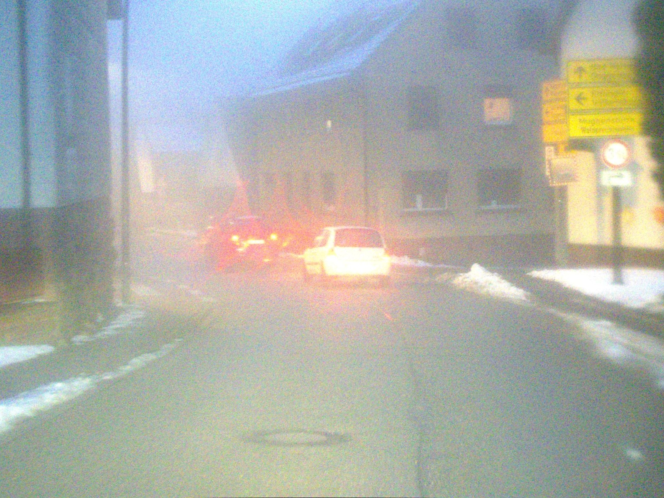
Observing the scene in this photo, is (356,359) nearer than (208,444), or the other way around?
(208,444)

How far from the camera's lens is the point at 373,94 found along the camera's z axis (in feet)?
164

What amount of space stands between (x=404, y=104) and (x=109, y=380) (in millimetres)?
37230

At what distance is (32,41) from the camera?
15.3 metres

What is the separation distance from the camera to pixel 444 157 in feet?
165

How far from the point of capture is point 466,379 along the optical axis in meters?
14.2

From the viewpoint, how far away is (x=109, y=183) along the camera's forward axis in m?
21.4

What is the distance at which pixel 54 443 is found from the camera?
957cm

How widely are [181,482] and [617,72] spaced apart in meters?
21.3

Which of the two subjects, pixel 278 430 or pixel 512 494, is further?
pixel 278 430

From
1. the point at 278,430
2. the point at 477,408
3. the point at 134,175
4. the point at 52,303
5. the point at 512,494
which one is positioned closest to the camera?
the point at 512,494

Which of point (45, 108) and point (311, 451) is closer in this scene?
point (311, 451)

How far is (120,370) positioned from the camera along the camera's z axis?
13825 millimetres

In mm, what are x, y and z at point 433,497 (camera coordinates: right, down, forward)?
(565, 1371, 7907)

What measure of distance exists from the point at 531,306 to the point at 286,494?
21.0 m

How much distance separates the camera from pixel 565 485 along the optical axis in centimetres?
840

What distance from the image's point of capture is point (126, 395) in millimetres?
12358

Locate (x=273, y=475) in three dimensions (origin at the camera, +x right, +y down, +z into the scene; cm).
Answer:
(-35, 135, 852)

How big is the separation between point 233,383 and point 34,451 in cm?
403

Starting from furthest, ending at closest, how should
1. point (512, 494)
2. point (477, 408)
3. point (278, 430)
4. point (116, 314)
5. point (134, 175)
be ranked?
point (134, 175) → point (116, 314) → point (477, 408) → point (278, 430) → point (512, 494)

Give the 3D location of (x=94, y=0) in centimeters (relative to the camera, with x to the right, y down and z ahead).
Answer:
(-331, -345, 1979)

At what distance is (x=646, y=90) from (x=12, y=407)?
64.6ft

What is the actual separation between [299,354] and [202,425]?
562 centimetres
